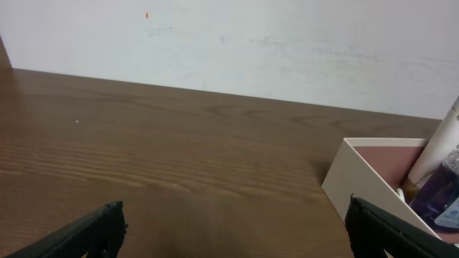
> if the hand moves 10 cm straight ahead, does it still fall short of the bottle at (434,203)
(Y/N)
Y.
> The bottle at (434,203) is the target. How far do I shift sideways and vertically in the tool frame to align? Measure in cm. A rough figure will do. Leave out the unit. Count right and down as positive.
26, 14
